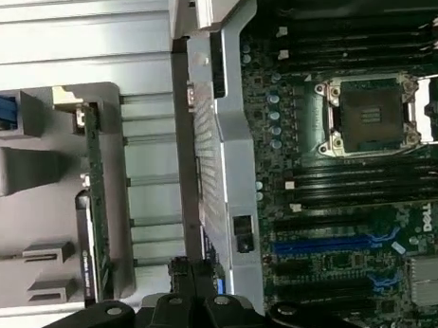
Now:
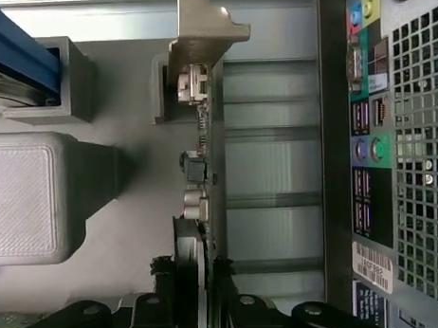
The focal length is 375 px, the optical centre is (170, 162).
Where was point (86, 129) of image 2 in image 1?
[36, 141]
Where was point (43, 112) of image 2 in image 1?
[8, 133]
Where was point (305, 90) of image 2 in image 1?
[172, 111]
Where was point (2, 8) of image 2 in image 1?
out of view
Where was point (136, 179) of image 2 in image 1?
[69, 170]
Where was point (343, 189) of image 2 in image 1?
[192, 170]
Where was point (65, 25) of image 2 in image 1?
[22, 77]
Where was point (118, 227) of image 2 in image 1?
[59, 200]
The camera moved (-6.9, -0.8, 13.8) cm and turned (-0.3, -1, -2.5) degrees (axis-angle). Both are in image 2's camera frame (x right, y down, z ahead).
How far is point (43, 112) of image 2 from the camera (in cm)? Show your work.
In image 1: (8, 133)
Lens distortion: small
With the camera's turn undone = (8, 133) rotated by (0.3, 1, 2.5) degrees = (17, 124)
Parallax in x = 17 - 43 = -26 px
Pixels from centre = 17 - 170 = -153 px
Depth = (focal length * move right - pixels from centre * move ahead) / parallax = (375 * (-6.9) - (-153) * 13.8) / (-26) = (-2587.5 - (-2111.4)) / (-26) = -476.1 / (-26) = 18.3 cm
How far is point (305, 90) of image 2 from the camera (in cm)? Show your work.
In image 1: (172, 111)
Lens distortion: small
With the camera's turn undone = (172, 111) rotated by (0.3, 1, 2.5) degrees = (181, 109)
Parallax in x = 181 - 305 = -124 px
Pixels from centre = 181 - 170 = 11 px
Depth = (focal length * move right - pixels from centre * move ahead) / parallax = (375 * (-6.9) - 11 * 13.8) / (-124) = (-2587.5 - 151.8) / (-124) = -2739.3 / (-124) = 22.1 cm
